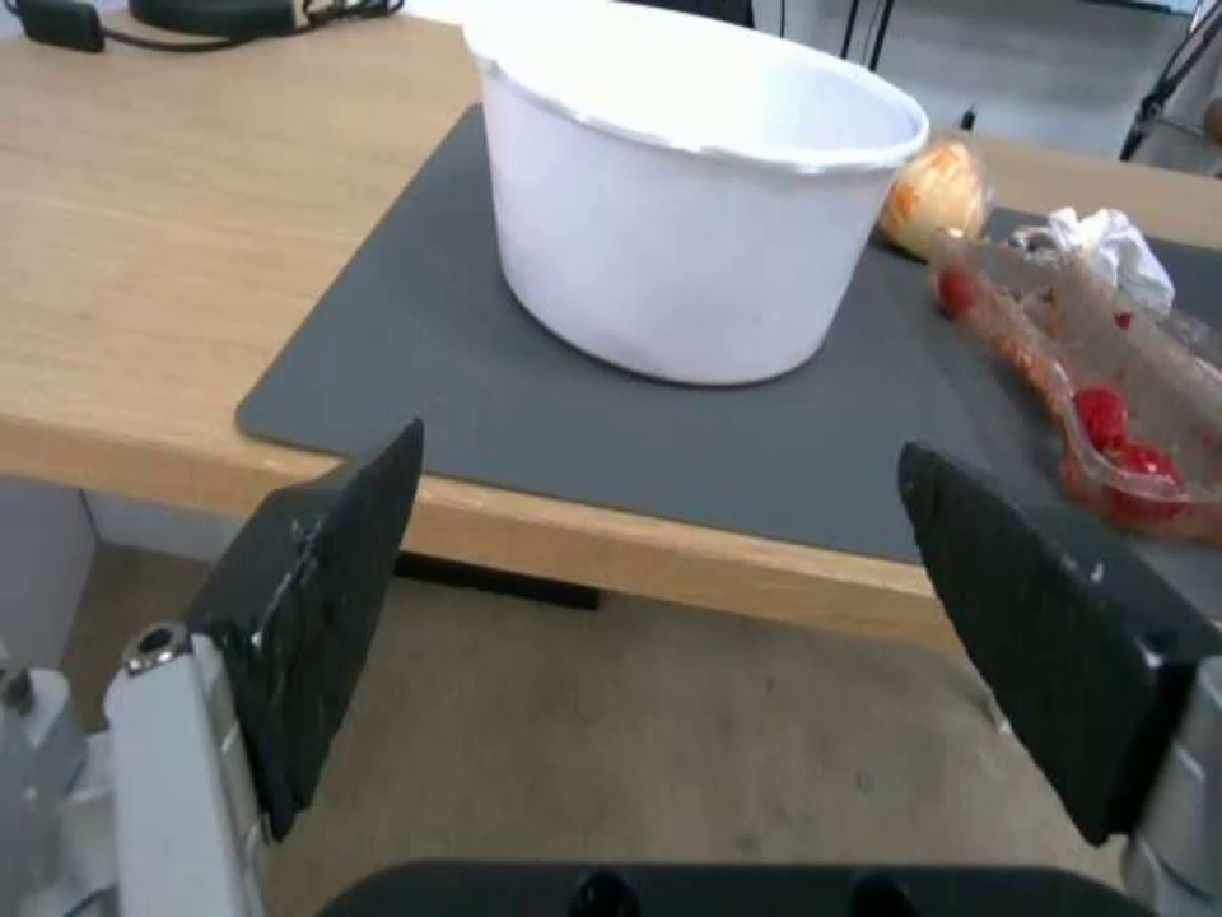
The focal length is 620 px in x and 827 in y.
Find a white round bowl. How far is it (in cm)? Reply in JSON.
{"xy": [694, 170], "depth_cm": 22.0}
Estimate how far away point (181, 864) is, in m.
0.059
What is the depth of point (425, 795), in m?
0.954
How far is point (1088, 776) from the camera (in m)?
0.083
